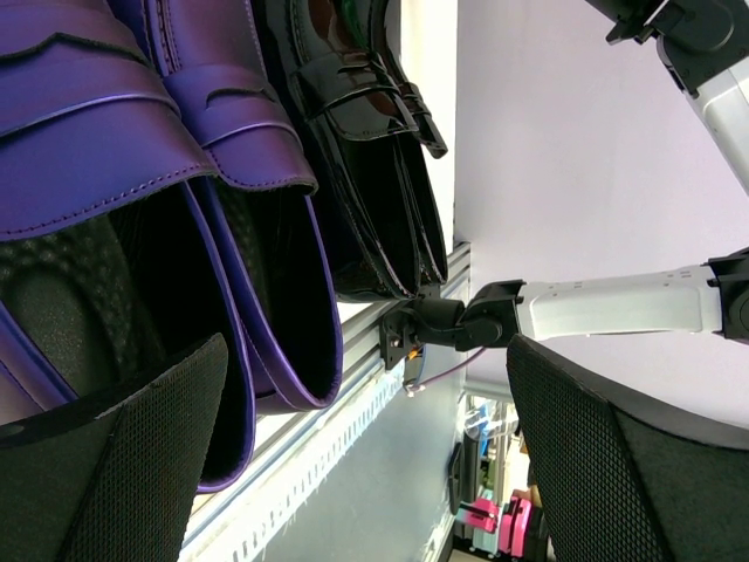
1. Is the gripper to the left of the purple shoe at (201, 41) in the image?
no
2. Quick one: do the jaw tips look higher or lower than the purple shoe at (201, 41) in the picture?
lower
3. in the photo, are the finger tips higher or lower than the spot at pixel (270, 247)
lower
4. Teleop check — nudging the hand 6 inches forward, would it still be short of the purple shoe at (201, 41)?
no
